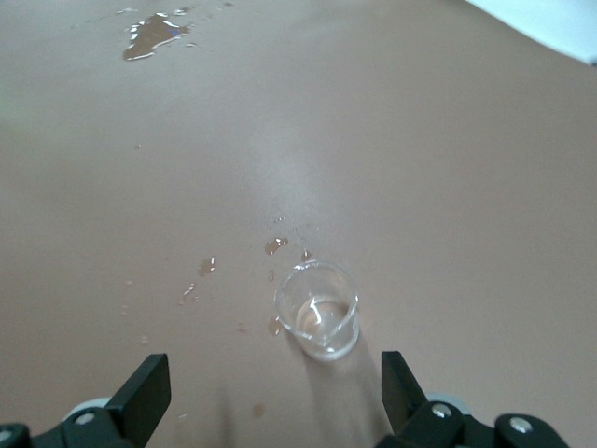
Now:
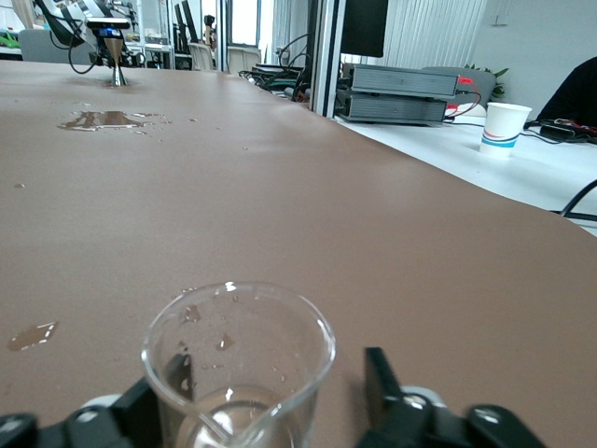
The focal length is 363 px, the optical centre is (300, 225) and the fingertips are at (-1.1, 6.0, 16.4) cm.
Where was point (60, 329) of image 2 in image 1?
[217, 260]
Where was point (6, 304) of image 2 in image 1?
[184, 249]
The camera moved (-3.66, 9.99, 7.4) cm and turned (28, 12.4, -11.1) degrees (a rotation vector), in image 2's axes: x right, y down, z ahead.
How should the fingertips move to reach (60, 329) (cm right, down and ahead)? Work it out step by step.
Match in image 1: (217, 260)
Lens distortion: small
Without the rotation = (217, 260) rotated by (-28, -12.4, 11.1) degrees = (75, 445)
Parallax in y = 445 - 329 = 116 px
Pixels from centre = 445 - 225 = 220 px
Depth = (focal length · move down - pixels from centre · move ahead) / parallax = (363 · 9.99 - 220 · 7.4) / 116 = (3626.37 - 1628) / 116 = 1998.37 / 116 = 17.2 cm
Right of the camera ≈ -11.6 cm
Down from the camera ≈ 5.0 cm
From the fingertips = (right, down, depth) - fingertips = (-11.6, 5.0, 17.2) - (-1.1, 6.0, 16.4) = (-10.5, -1.0, 0.8) cm
If I closed now, would that point be between the fingertips? no
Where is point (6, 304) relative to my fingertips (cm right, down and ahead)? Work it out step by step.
Match in image 1: (184, 249)
Lens distortion: small
Without the rotation = (184, 249) rotated by (-28, -12.4, 11.1) degrees = (36, 423)
Parallax in y = 423 - 304 = 119 px
Pixels from centre = 423 - 225 = 198 px
Depth = (focal length · move down - pixels from centre · move ahead) / parallax = (363 · 9.99 - 198 · 7.4) / 119 = (3626.37 - 1465.2) / 119 = 2161.17 / 119 = 18.2 cm
Right of the camera ≈ -14.9 cm
Down from the camera ≈ 4.0 cm
From the fingertips = (right, down, depth) - fingertips = (-14.9, 4.0, 18.2) - (-1.1, 6.0, 16.4) = (-13.8, -2.0, 1.8) cm
If I closed now, would that point be between the fingertips? no
